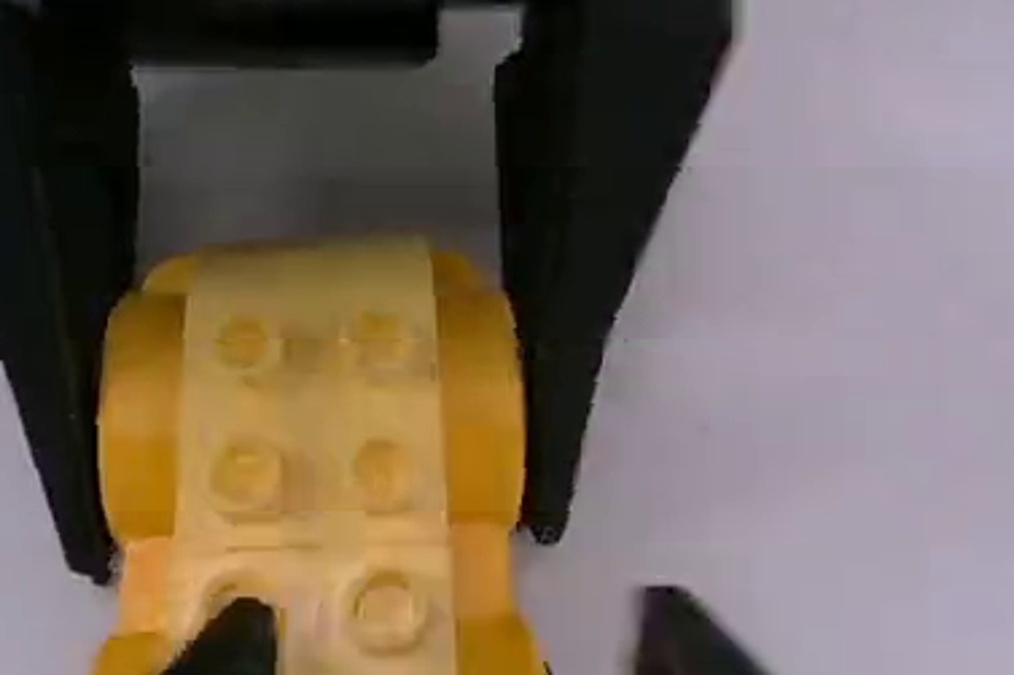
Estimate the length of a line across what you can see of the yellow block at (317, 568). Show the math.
Physical size ≈ 4.7 cm
Endpoints: (122, 568), (509, 568)
Size in the image = 509 − 122 = 387 px
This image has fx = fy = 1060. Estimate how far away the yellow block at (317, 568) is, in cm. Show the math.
Depth = focal length × physical size / size in the image = 1060 × 4.7 / 387 = 12.9 cm
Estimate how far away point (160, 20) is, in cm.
15.3
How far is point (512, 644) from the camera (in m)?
0.121
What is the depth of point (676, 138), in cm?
12.5
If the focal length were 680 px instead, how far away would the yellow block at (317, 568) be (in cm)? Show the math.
Depth = focal length × physical size / size in the image = 680 × 4.7 / 387 = 8.3 cm
